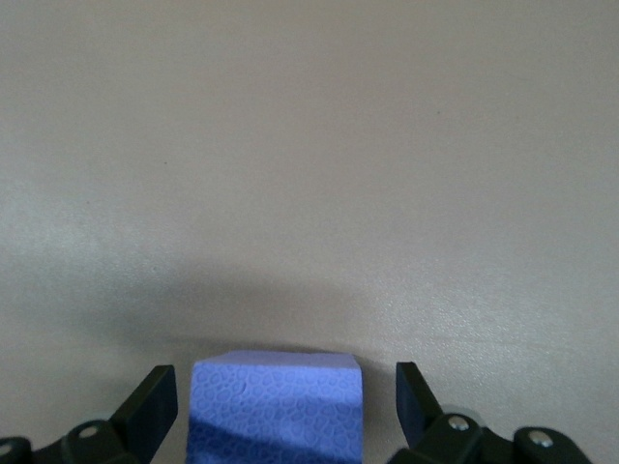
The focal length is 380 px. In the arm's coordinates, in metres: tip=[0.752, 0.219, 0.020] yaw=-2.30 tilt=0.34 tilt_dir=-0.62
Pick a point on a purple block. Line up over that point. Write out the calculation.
Purple block: pixel (276, 406)
Spot straight below the gripper: (287, 369)
Offset right in the picture ≈ 0.000 m
Offset up in the picture ≈ -0.006 m
Picture right, in the arm's axes = (cos(yaw), sin(yaw)) = (cos(-2.30), sin(-2.30)) = (-0.666, -0.746)
Picture up, in the arm's axes = (-sin(yaw), cos(yaw)) = (0.746, -0.666)
Move = offset right * picture right + offset up * picture up = 0.000 * (-0.666, -0.746) + (-0.006) * (0.746, -0.666) = (-0.004, 0.004) m
Goal = tip + move = (0.752, 0.219) + (-0.004, 0.004) = (0.748, 0.223) m
Length of the move = sqrt((-0.004)^2 + 0.004^2) = 0.006 m
Lined up before moving (within 0.02 m)? 0.006 < 0.02, so yes
